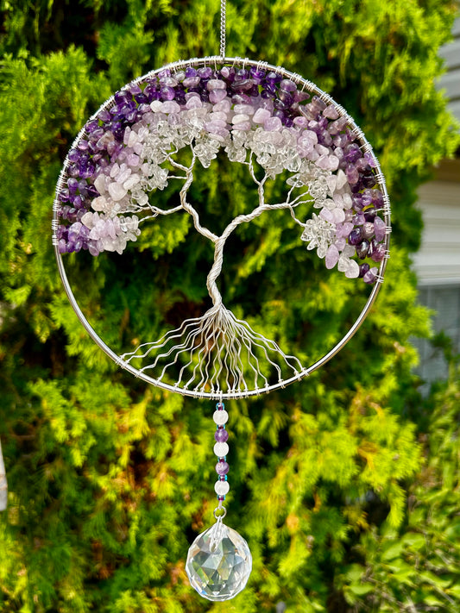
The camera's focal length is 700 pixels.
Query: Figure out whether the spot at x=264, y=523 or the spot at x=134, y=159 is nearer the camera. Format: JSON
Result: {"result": "spot at x=134, y=159"}
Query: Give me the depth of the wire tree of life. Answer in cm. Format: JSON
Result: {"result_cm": 31.0}
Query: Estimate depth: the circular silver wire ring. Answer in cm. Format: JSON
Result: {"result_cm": 32.8}
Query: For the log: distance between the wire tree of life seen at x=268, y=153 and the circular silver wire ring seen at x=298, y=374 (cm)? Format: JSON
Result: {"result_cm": 10.3}
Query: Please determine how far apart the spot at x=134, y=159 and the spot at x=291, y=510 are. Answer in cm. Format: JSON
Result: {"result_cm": 23.2}
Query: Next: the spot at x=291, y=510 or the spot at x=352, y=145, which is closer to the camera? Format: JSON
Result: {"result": "spot at x=352, y=145"}
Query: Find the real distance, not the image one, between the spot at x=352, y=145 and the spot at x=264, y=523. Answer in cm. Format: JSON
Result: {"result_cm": 23.5}
